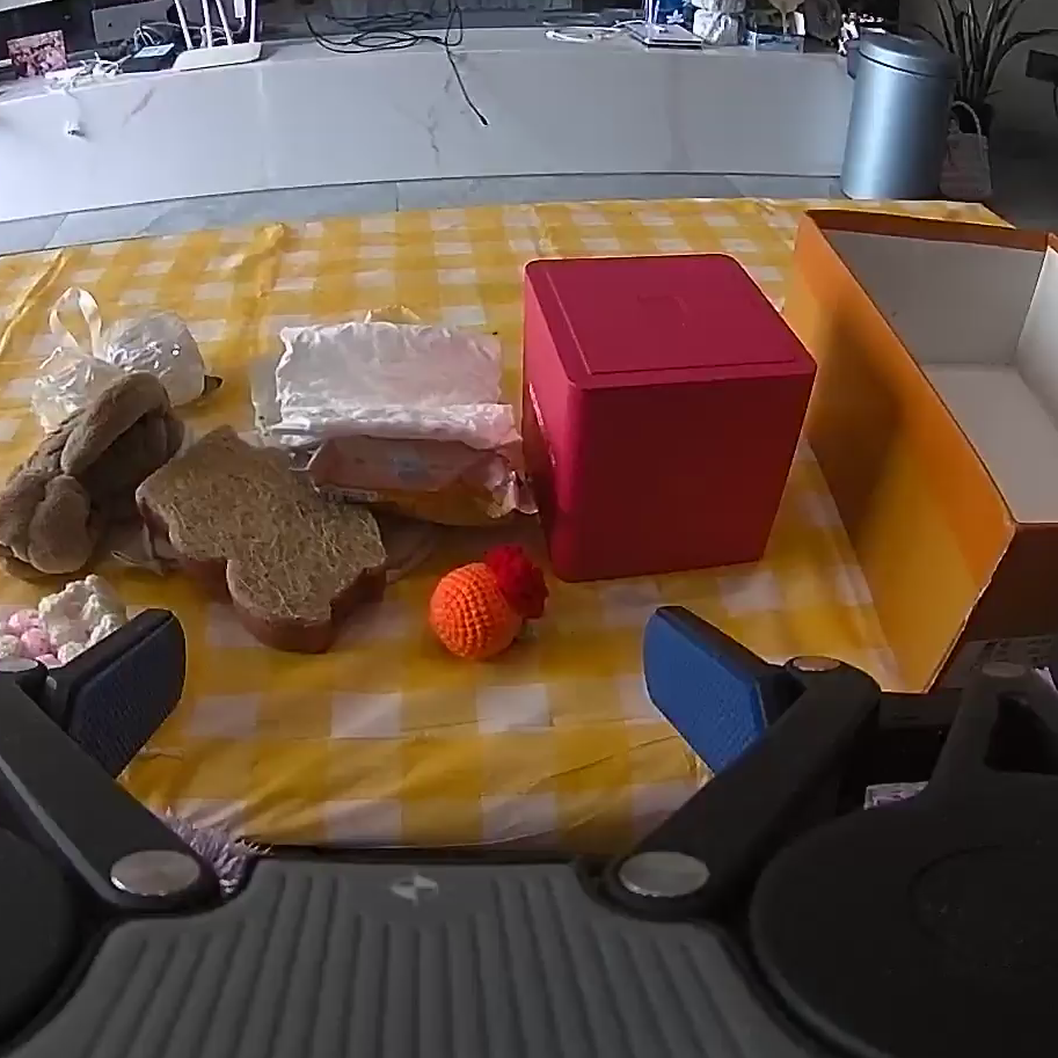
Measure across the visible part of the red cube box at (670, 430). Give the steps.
Real span ≈ 16.3 cm
Endpoints: (664, 255), (676, 571)
Span in the image = √((676 - 664)² + (571 - 255)²) = 316 px
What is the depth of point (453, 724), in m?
0.358
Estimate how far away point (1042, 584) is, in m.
0.287
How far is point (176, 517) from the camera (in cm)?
40.3
